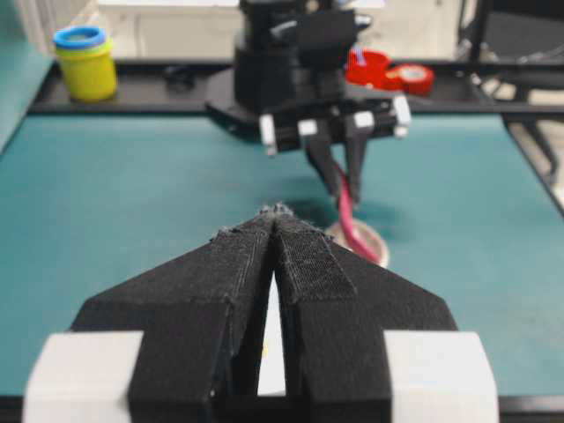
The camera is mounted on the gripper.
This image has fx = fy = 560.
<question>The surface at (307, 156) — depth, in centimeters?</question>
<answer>51.4 cm</answer>
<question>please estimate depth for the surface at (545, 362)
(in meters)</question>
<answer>0.432 m</answer>
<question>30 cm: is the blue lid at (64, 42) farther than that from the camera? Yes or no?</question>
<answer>yes</answer>
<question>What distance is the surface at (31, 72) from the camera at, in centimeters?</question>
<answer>76.2 cm</answer>
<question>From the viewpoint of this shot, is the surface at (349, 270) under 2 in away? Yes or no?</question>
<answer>no</answer>
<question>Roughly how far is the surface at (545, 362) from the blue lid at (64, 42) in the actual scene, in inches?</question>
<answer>26.1 in</answer>
